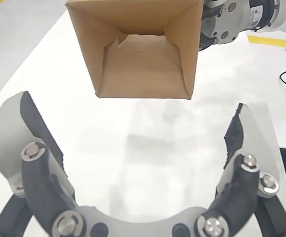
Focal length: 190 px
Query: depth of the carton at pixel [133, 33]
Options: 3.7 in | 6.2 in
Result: 6.2 in
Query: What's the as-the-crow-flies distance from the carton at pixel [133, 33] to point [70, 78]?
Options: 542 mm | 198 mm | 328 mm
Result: 328 mm
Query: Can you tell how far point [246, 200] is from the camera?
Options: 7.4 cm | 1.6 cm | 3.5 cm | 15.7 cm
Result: 7.4 cm
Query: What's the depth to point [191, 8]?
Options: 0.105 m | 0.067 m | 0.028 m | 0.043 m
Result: 0.105 m
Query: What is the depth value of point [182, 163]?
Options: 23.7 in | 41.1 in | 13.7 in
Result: 13.7 in
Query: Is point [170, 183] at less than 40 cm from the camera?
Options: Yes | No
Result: Yes
